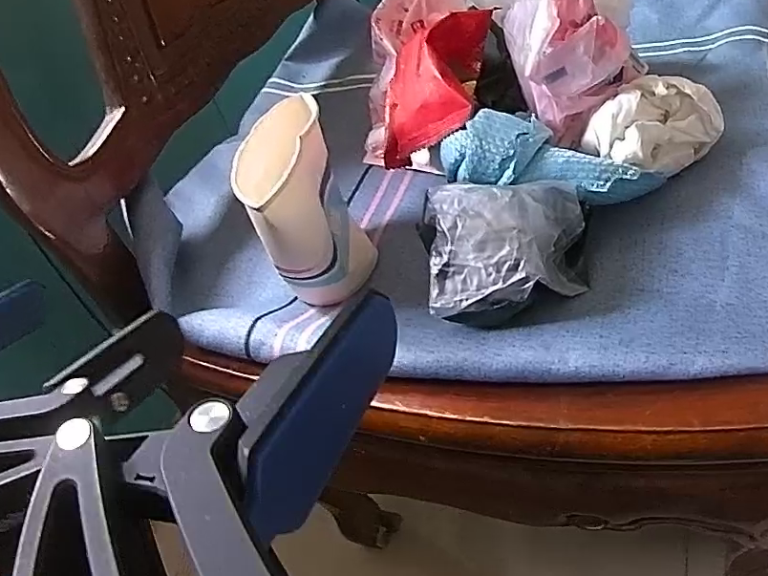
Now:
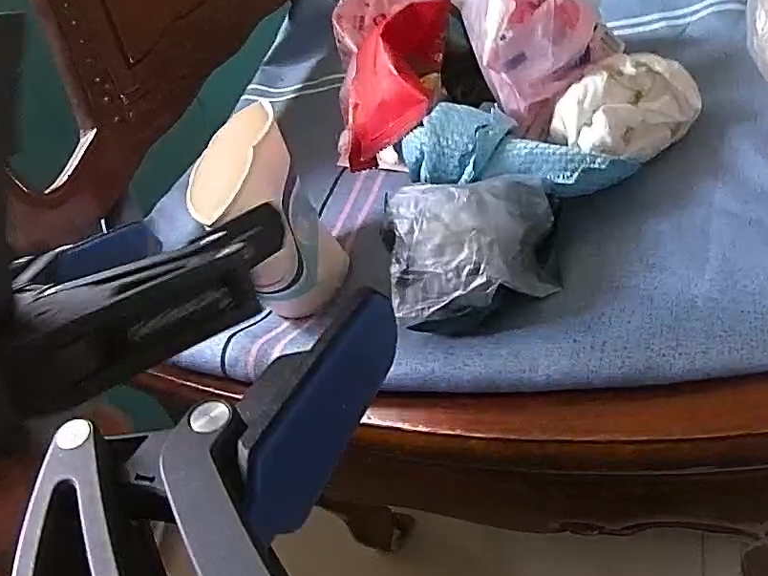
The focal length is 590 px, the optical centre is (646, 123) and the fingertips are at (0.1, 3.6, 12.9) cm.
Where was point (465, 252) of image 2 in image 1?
[505, 249]
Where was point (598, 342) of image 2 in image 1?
[624, 338]
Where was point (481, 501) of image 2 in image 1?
[487, 494]
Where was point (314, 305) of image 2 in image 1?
[343, 293]
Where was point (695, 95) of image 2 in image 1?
[719, 117]
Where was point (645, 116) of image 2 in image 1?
[672, 134]
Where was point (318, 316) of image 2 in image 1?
[343, 306]
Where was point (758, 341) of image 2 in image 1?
out of view
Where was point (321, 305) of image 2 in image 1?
[349, 294]
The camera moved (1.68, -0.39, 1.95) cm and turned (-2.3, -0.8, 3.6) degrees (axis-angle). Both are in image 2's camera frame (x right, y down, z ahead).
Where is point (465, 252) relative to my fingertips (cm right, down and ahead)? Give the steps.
In image 1: (505, 249)
Lens distortion: too large to triangulate
Depth ≈ 20.4 cm
Right of the camera ≈ -6.6 cm
Down from the camera ≈ 4.7 cm
From the fingertips = (right, down, depth) - fingertips = (-6.6, 4.7, 20.4) - (0.1, 3.6, 12.9) = (-6.7, 1.1, 7.5) cm
Between the fingers? no
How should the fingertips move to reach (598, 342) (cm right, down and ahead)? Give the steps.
In image 1: (624, 338)
Lens distortion: small
With the camera's turn undone = (624, 338) rotated by (2.3, 0.8, -3.6) degrees = (645, 312)
Parallax in x = 645 - 598 = 47 px
Pixels from centre = 645 - 646 = -1 px
Depth = (focal length * move right - pixels from centre * move ahead) / parallax = (590 * 1.68 - (-1) * 1.95) / 47 = (991.2 - (-1.95)) / 47 = 993.15 / 47 = 21.1 cm
Right of the camera ≈ -1.8 cm
Down from the camera ≈ 8.3 cm
From the fingertips = (right, down, depth) - fingertips = (-1.8, 8.3, 21.1) - (0.1, 3.6, 12.9) = (-1.9, 4.7, 8.2) cm
Between the fingers? no
